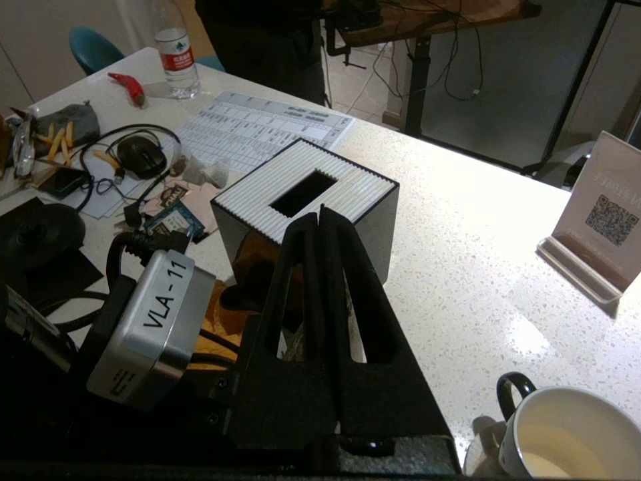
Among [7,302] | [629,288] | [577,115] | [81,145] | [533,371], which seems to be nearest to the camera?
[7,302]

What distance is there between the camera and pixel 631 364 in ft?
1.498

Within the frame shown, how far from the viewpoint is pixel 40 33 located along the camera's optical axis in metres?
1.751

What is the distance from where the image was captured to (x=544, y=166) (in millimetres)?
1622

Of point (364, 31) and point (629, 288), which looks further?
point (364, 31)

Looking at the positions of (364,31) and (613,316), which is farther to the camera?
(364,31)

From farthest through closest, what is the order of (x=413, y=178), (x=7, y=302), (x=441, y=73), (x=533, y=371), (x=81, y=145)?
(x=441, y=73) > (x=81, y=145) > (x=413, y=178) > (x=533, y=371) > (x=7, y=302)

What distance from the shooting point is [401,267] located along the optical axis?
553 millimetres

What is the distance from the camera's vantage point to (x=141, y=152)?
27.86 inches

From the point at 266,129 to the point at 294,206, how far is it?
395 millimetres

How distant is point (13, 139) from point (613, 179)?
0.943 meters

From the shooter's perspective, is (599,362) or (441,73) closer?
(599,362)

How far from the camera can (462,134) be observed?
1.811 metres

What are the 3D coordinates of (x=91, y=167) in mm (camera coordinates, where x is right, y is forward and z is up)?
(-409, 731, 130)

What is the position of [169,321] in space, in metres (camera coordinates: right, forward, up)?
(-0.055, 0.151, -0.029)

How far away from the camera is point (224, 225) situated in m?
0.444

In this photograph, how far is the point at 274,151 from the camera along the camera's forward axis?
73.9cm

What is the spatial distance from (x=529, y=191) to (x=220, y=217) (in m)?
0.442

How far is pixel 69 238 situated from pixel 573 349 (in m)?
0.650

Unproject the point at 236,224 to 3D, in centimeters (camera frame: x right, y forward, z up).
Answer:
(-8.4, 42.0, 1.6)

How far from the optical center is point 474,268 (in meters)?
0.547

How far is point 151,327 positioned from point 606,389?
1.520 feet

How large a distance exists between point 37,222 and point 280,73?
0.651 metres
